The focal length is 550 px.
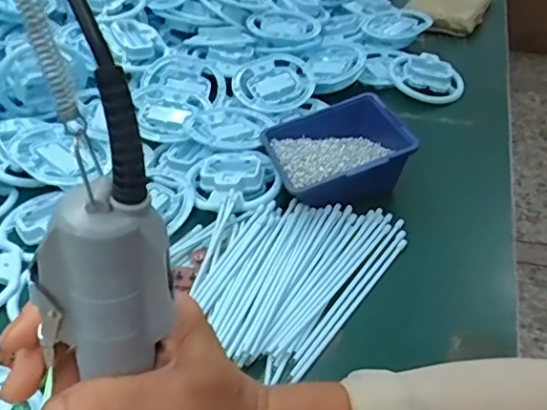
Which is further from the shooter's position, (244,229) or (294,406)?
(244,229)

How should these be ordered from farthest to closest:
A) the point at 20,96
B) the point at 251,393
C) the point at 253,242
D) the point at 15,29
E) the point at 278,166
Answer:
the point at 15,29, the point at 20,96, the point at 278,166, the point at 253,242, the point at 251,393

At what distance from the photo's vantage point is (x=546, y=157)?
5.613 feet

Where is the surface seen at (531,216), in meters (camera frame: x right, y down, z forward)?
(0.740, 0.034, 1.551)

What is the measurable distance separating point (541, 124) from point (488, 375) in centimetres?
168.4

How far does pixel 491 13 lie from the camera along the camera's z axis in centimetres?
91.6

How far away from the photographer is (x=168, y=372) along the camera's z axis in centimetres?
24.9

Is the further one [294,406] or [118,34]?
[118,34]

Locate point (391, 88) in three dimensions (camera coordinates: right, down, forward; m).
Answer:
(0.159, -0.157, 0.736)

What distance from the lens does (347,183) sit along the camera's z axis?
547 mm

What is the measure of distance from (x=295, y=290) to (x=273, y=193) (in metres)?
0.12

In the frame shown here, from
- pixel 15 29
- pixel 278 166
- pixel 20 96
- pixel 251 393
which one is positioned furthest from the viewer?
pixel 15 29

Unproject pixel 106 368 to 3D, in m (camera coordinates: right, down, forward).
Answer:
(-0.068, 0.067, 0.231)

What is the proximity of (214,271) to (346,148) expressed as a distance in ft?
0.67

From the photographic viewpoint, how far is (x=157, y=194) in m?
0.58

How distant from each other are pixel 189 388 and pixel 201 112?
0.48 m

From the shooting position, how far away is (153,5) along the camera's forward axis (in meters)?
0.80

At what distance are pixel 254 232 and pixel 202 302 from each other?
0.293 feet

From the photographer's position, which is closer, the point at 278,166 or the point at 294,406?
the point at 294,406

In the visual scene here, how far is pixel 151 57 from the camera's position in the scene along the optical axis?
74.0 cm

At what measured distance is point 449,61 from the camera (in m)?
0.74

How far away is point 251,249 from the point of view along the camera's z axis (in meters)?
0.53

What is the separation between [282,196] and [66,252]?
0.38 metres
